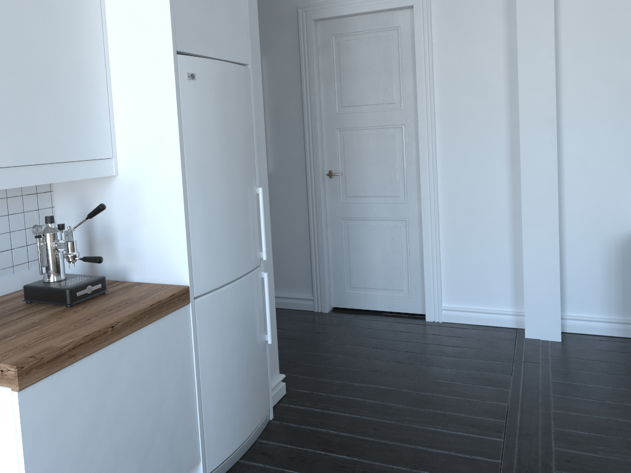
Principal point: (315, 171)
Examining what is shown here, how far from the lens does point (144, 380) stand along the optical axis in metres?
1.93

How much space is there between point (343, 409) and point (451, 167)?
6.21 ft

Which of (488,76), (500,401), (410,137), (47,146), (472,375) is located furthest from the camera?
(410,137)

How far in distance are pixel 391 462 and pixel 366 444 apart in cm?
18

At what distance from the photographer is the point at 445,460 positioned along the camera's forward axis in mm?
2378

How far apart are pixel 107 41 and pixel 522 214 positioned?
2.75 m

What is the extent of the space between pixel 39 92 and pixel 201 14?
2.41 feet

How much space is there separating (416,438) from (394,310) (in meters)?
1.73

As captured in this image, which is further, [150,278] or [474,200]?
[474,200]

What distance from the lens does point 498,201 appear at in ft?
12.6

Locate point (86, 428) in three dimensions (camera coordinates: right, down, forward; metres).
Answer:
(-0.71, 0.80, 1.68)

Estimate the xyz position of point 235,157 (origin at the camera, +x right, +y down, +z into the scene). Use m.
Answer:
(-0.37, -0.07, 2.48)

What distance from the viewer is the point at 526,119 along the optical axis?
11.7ft

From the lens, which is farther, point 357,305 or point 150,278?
point 357,305

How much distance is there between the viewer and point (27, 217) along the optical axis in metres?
2.30

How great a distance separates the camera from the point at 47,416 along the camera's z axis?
1.55 m

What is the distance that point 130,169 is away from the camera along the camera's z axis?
88.3 inches

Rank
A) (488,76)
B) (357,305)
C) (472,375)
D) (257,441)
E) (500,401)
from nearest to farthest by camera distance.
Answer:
(257,441) < (500,401) < (472,375) < (488,76) < (357,305)

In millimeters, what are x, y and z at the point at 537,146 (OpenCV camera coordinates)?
(1446, -163, 3543)

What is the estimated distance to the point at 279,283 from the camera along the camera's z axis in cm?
459

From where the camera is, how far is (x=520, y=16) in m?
3.52

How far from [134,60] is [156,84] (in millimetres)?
142

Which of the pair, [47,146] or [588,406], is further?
[588,406]
